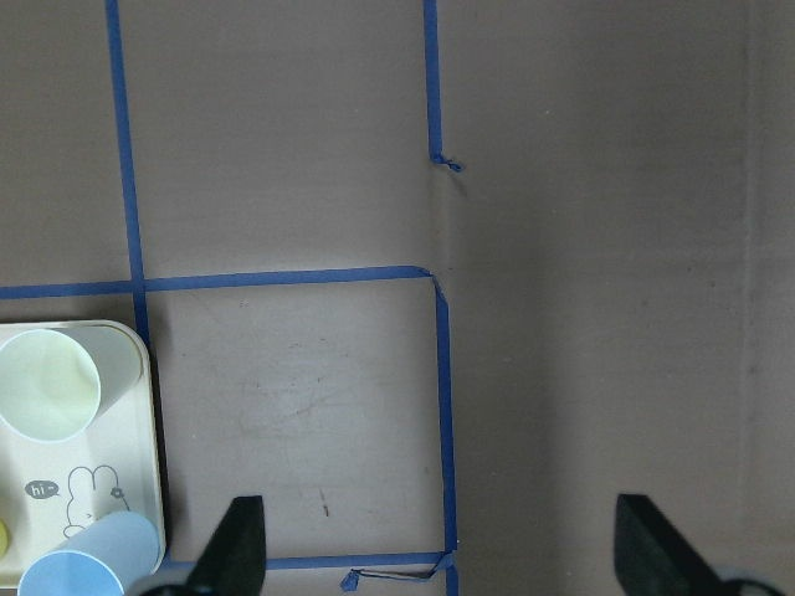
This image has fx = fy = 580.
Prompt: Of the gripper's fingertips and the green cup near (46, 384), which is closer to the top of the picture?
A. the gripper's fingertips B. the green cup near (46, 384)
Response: B

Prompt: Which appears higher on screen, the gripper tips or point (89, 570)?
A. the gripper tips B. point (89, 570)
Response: A

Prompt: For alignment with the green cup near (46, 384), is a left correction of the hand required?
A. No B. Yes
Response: B

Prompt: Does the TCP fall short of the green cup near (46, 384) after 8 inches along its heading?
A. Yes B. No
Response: A

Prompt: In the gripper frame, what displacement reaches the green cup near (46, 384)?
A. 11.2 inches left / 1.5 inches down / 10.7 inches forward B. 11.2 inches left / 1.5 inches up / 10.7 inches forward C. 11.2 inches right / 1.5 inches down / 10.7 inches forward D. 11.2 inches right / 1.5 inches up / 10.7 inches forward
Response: A

